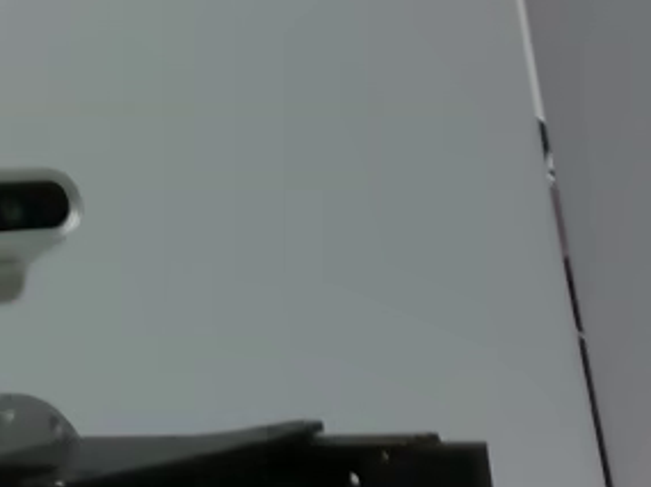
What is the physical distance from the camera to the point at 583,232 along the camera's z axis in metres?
0.916

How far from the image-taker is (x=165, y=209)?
0.860m

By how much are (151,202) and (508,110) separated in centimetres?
24.7

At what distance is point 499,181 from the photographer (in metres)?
0.926

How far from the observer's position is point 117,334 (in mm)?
853

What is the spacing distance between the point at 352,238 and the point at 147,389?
0.164 metres

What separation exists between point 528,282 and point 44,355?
1.060ft

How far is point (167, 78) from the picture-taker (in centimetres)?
86.0

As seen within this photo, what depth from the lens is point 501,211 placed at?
0.926 meters

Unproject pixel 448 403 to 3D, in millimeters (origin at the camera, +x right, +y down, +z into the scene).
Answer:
(80, 105, 917)

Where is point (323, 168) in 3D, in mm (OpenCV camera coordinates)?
(-1, -49, 891)

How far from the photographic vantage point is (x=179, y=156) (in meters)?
0.862

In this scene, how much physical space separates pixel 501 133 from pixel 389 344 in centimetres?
15.8

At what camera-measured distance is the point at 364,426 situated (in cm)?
90.0

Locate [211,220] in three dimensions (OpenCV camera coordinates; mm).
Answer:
(-72, -14, 869)

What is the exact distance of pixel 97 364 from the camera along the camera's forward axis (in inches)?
33.43

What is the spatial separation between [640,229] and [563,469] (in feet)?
0.591

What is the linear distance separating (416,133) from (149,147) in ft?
0.581
